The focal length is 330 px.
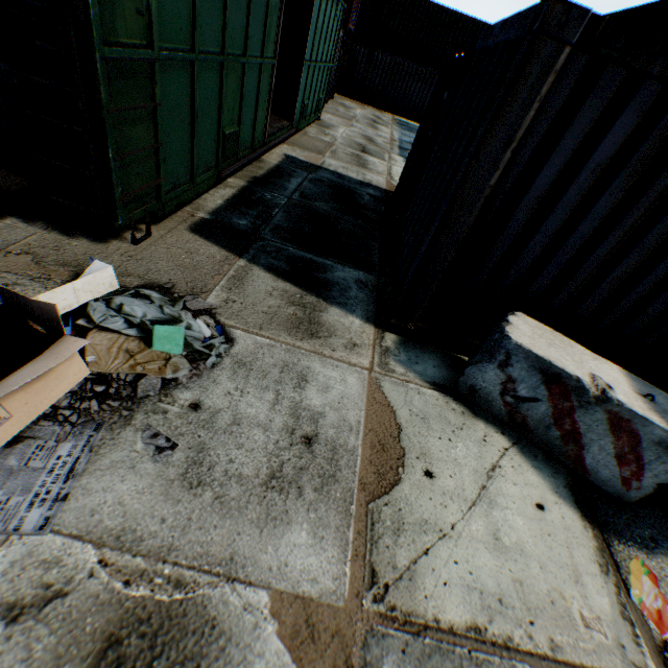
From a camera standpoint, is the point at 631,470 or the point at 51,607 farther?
the point at 631,470

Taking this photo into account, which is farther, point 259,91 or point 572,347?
point 259,91

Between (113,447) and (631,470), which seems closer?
(113,447)

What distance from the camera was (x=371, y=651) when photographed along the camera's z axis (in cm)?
184

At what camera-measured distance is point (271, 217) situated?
559 centimetres

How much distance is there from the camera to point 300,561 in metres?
2.06

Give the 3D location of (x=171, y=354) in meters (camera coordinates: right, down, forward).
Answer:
(-1.43, 0.18, 2.95)

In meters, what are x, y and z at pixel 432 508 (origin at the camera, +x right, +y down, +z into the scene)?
(0.75, 1.34, 2.55)

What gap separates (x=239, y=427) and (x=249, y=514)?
648 mm

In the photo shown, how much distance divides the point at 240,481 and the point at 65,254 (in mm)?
3125

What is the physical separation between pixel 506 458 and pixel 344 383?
1661 millimetres

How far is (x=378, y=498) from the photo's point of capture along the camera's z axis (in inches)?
98.2

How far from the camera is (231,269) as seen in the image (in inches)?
163

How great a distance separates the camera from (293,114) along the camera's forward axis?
9.30 meters

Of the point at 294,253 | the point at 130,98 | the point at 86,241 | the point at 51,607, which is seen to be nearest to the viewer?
the point at 51,607

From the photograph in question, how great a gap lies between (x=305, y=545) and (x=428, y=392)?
194cm

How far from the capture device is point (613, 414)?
284 cm

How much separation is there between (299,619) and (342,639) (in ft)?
0.86

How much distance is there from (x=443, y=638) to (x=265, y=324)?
285 centimetres

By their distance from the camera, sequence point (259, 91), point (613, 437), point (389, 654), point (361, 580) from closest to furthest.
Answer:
point (389, 654) < point (361, 580) < point (613, 437) < point (259, 91)

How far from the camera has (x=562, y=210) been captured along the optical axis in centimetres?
303

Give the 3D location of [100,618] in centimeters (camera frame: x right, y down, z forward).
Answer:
(-115, 140, 165)

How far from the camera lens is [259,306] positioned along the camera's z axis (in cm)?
378
